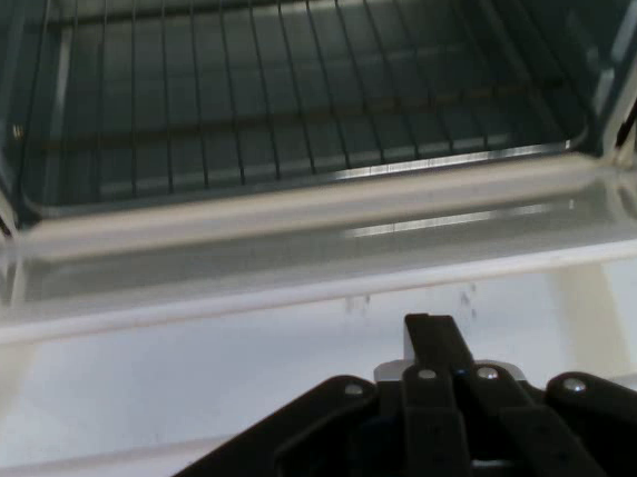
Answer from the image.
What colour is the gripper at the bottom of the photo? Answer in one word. Black
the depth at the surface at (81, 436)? Its depth is about 15.2 in.
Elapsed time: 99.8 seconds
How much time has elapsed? 99.8 seconds
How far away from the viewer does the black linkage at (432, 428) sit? Roughly 4.4 in from the viewpoint.
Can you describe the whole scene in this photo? The view looks down into what appears to be a small oven with its front open and a wire rack inside. A pale frame and a white surface lie in front of the rack. A black robotic gripper with visible screws reaches in from the bottom edge.
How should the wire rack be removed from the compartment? Grip its front edge and slide it straight out, keeping it level.
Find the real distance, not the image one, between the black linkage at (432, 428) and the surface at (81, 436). They're about 12.7 in apart.
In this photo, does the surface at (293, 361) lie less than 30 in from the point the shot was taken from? yes
